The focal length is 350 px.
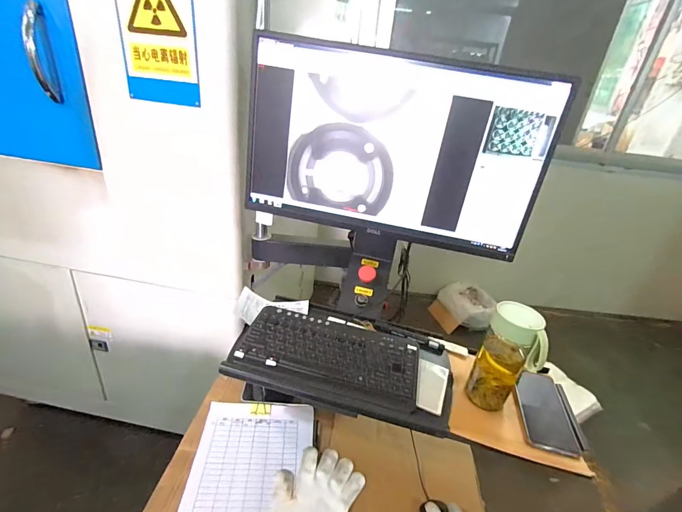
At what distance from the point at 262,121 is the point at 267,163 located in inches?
3.05

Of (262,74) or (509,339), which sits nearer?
(509,339)

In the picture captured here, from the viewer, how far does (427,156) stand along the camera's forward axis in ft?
2.106

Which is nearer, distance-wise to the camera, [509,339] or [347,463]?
[509,339]

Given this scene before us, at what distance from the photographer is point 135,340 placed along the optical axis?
1.139m

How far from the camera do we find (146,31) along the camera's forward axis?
0.674m

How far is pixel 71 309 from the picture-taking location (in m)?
1.048

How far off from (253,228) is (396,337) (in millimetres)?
446

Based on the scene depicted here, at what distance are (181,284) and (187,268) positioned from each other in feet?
0.184

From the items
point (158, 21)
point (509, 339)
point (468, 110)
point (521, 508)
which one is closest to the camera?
point (509, 339)

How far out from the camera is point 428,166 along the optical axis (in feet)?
2.120

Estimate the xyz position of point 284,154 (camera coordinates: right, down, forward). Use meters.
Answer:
(-0.110, -0.197, 0.678)

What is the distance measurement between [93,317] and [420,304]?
1667mm

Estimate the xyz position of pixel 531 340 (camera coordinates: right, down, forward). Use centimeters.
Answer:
(27.8, 12.3, 51.1)

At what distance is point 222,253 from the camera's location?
1135 mm

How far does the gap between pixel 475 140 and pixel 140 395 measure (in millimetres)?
1255

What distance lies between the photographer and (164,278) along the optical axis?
109.3 centimetres

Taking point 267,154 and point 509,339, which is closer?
point 509,339

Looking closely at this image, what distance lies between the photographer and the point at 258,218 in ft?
2.659

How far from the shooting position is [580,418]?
1321mm

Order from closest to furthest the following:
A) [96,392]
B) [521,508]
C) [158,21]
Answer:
[158,21] < [96,392] < [521,508]

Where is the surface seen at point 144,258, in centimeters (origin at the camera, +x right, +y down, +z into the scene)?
(-57.9, 0.8, 103.1)

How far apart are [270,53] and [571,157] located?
1741mm
